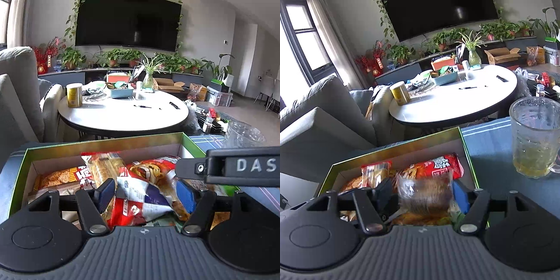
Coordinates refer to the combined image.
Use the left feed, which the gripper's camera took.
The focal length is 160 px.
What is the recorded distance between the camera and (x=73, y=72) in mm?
1899

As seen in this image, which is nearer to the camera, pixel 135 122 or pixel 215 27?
pixel 135 122

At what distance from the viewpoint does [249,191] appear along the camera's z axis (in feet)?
0.826

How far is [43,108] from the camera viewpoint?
599 millimetres

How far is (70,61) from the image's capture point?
5.979ft

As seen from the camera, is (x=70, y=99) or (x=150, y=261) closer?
(x=150, y=261)

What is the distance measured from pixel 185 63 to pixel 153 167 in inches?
101.63

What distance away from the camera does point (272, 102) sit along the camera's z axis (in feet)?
10.270

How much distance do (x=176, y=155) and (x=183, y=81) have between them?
2484mm

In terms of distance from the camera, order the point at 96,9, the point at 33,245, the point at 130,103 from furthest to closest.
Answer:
the point at 96,9, the point at 130,103, the point at 33,245

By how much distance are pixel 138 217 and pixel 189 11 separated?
3.082 metres

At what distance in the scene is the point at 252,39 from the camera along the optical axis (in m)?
2.713

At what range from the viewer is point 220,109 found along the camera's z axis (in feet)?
7.853

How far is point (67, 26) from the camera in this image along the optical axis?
1662 mm

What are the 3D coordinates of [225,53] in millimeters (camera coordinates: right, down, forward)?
(1784, -1838, 2693)

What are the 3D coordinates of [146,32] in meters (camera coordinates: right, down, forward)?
(0.078, -1.631, 2.062)

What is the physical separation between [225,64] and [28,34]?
3.510m
